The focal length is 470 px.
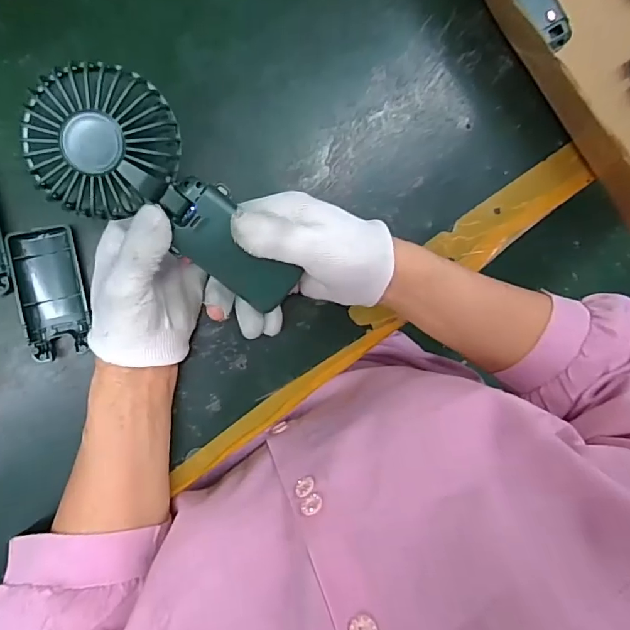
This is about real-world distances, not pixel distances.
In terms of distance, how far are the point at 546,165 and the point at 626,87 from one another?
0.108m

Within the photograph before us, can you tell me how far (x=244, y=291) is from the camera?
0.298 metres

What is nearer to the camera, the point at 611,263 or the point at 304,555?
the point at 304,555

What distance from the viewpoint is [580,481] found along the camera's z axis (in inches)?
9.53

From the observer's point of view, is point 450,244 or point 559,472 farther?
point 450,244

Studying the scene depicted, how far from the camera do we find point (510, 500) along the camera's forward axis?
24.8 centimetres

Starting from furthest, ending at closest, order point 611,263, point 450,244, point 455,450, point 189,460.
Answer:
point 611,263 > point 450,244 > point 189,460 > point 455,450

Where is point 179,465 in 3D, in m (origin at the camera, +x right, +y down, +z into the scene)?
(-0.105, 0.113, 0.361)

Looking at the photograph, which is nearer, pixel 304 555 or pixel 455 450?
pixel 304 555

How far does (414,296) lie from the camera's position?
0.326m

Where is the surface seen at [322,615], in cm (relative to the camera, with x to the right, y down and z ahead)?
(0.2, 13.1, 22.1)

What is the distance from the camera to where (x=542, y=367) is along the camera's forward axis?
35.6cm

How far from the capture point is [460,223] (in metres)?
0.408

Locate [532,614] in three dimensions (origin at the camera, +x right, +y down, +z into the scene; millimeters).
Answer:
(87, 120, 210)

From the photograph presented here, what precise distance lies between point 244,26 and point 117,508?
369mm

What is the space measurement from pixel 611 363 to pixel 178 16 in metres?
0.407

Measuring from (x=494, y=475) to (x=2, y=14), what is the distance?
0.448 meters

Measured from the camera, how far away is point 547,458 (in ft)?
0.842

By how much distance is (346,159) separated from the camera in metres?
0.383

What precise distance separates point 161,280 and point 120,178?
84 millimetres

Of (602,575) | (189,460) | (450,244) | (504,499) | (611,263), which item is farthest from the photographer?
(611,263)

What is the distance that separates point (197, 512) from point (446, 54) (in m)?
0.408

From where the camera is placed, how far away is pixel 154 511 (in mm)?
326
